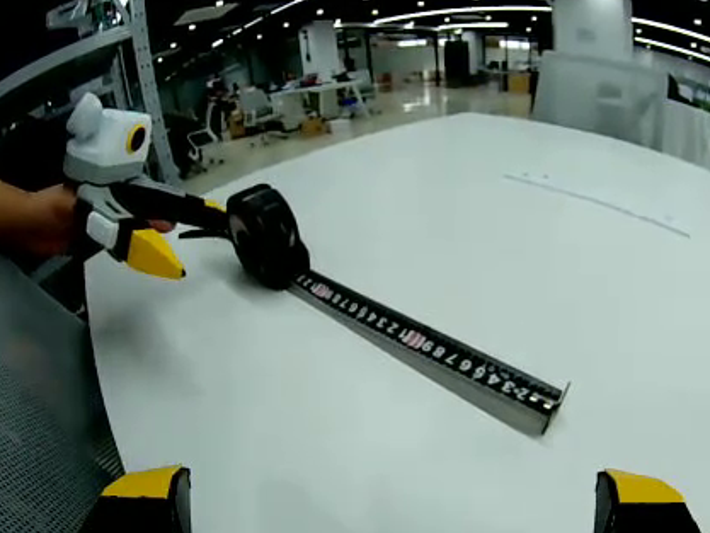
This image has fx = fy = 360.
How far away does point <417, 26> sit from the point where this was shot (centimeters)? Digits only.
515.1
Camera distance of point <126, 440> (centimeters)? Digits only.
19.1
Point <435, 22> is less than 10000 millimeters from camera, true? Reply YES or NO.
YES
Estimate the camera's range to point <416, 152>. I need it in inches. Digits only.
24.4
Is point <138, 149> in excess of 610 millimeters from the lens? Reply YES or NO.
NO
